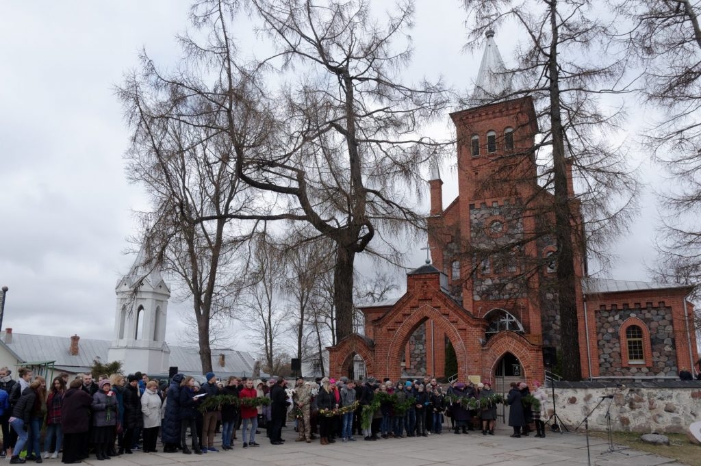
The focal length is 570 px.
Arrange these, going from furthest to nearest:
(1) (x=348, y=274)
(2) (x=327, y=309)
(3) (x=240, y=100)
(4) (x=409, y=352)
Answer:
(2) (x=327, y=309), (4) (x=409, y=352), (1) (x=348, y=274), (3) (x=240, y=100)

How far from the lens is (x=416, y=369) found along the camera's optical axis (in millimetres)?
28797

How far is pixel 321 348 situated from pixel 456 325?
24153 mm

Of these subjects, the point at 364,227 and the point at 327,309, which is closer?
the point at 364,227

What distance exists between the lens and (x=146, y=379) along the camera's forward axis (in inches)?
488

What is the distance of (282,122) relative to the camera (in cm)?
1673

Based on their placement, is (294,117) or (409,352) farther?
(409,352)

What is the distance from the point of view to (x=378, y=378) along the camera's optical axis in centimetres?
1908

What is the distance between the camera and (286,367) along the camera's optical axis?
169ft

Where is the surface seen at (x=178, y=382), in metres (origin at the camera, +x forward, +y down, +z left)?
(11.43, 2.98, 3.44)

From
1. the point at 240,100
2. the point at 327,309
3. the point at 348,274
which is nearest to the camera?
the point at 240,100

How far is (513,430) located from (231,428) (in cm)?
873

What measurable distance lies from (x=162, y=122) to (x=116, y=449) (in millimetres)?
9159

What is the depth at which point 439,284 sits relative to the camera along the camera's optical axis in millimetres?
19062

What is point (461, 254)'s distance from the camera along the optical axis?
60.0ft

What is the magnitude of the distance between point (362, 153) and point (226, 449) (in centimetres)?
999

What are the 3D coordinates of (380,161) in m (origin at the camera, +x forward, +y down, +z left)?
(18.19, -2.29, -0.95)

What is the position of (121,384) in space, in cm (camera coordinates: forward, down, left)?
(1084, 288, 435)

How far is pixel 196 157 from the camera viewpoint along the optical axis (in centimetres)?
1842

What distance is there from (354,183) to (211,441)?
27.5 feet

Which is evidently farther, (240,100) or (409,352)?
(409,352)

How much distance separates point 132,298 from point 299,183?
7.72 meters

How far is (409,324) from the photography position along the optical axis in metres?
19.2
